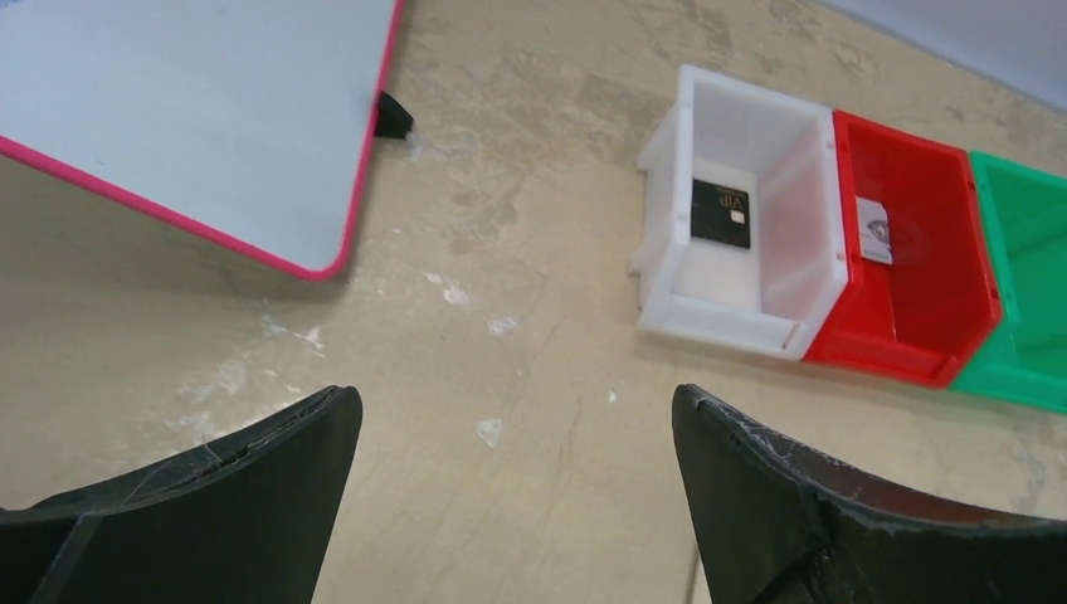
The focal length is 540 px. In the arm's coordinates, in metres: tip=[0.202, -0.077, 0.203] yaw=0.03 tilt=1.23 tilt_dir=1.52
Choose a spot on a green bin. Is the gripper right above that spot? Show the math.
Green bin: pixel (1002, 370)
Spot straight below the gripper: (453, 468)
Offset right in the picture ≈ 0.380 m
Offset up in the picture ≈ 0.070 m
Picture right, in the arm's axes = (cos(yaw), sin(yaw)) = (cos(0.03), sin(0.03)) = (1.000, 0.030)
Picture up, in the arm's axes = (-sin(yaw), cos(yaw)) = (-0.030, 1.000)
Move = offset right × picture right + offset up × picture up = 0.380 × (1.000, 0.030) + 0.070 × (-0.030, 1.000) = (0.378, 0.081) m
New position = tip + move = (0.202, -0.077) + (0.378, 0.081) = (0.580, 0.004) m
Distance to move = √(0.378² + 0.081²) = 0.387 m
Lined up (within 0.02 m)? 0.387 ≥ 0.02, so no
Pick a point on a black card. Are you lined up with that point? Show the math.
Black card: pixel (720, 223)
Spot straight below the gripper: (453, 468)
Offset right in the picture ≈ 0.196 m
Offset up in the picture ≈ 0.188 m
Picture right, in the arm's axes = (cos(yaw), sin(yaw)) = (cos(0.03), sin(0.03)) = (1.000, 0.030)
Picture up, in the arm's axes = (-sin(yaw), cos(yaw)) = (-0.030, 1.000)
Move = offset right × picture right + offset up × picture up = 0.196 × (1.000, 0.030) + 0.188 × (-0.030, 1.000) = (0.190, 0.194) m
New position = tip + move = (0.202, -0.077) + (0.190, 0.194) = (0.392, 0.117) m
Distance to move = √(0.190² + 0.194²) = 0.272 m
Lined up (within 0.02 m)? 0.272 ≥ 0.02, so no
